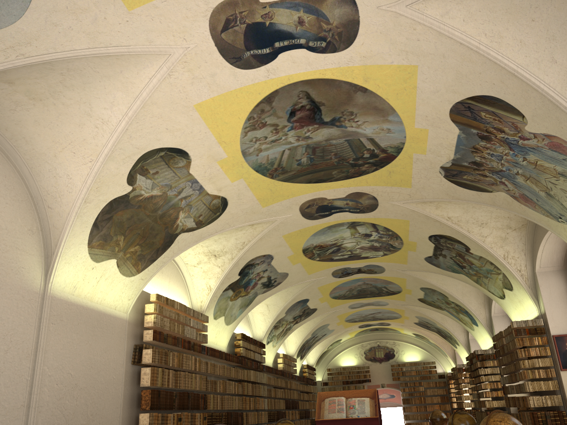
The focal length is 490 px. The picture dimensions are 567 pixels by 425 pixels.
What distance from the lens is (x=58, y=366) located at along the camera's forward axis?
388 inches

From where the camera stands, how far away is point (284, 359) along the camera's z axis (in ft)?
91.4

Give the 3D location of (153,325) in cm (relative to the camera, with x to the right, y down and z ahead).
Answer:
(-343, 272, 1297)

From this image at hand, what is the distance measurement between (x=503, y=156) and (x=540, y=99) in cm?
220

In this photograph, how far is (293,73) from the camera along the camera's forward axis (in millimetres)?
9186

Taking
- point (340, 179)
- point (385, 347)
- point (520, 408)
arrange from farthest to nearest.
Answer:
point (385, 347) → point (520, 408) → point (340, 179)

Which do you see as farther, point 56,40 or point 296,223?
point 296,223

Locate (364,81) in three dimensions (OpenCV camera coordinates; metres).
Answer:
(1.54, -2.70, 9.37)

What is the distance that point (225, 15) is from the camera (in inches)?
304

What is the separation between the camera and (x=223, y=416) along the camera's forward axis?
56.1 feet

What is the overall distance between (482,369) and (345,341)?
64.5 feet

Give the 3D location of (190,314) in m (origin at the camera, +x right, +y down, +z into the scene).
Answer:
(-2.89, 2.88, 15.32)

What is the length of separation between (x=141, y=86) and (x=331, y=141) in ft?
15.5

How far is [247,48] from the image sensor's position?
27.8 feet

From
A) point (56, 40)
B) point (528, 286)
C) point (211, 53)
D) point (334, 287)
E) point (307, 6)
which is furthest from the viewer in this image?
point (334, 287)

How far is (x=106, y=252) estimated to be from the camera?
1119 centimetres

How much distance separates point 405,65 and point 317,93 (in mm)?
1840

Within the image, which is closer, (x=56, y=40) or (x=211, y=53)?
(x=56, y=40)

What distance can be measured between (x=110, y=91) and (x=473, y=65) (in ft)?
20.5

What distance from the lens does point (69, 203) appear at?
386 inches

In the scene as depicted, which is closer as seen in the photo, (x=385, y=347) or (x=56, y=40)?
(x=56, y=40)

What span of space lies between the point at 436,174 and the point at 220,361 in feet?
35.4

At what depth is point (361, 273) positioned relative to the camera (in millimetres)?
22764
